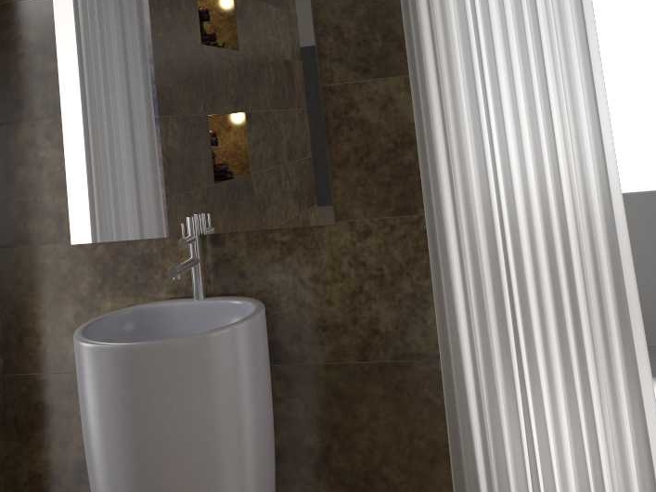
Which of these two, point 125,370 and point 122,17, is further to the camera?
point 122,17

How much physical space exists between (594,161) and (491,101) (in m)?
0.28

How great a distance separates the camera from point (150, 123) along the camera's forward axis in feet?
7.27

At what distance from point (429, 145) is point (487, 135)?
5.9 inches

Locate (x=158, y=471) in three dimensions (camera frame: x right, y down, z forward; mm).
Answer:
(-363, 462, 1884)

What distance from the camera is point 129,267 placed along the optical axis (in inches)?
90.9

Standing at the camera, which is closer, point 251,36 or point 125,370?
point 125,370

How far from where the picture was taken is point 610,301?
6.65ft

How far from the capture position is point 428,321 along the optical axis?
2.15 metres

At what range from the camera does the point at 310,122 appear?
6.94ft

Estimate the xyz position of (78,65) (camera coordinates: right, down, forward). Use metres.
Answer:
(-0.72, -0.50, 2.24)

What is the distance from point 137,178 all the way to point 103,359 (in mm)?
569

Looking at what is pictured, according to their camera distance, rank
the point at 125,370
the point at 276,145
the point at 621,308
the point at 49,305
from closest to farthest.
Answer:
the point at 125,370 < the point at 621,308 < the point at 276,145 < the point at 49,305

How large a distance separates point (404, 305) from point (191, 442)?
2.02 ft

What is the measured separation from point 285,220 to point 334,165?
7.7 inches

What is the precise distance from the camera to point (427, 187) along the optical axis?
80.3 inches

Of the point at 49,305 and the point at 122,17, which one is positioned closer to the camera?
the point at 122,17

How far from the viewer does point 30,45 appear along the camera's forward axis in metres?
2.27

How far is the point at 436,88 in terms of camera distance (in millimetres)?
2005

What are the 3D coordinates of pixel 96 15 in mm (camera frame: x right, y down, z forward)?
(-665, -642, 2201)

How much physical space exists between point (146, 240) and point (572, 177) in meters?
1.15

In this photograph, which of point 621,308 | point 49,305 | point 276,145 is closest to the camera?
point 621,308

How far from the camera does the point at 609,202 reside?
76.7 inches
